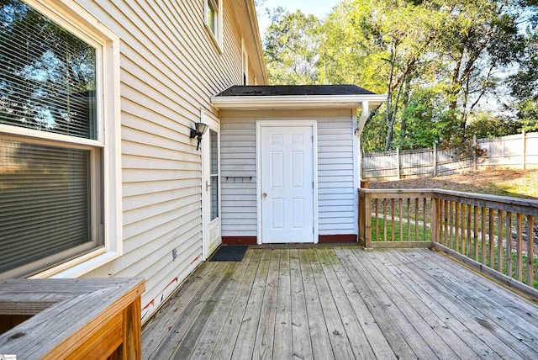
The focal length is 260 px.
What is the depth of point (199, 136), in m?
3.41
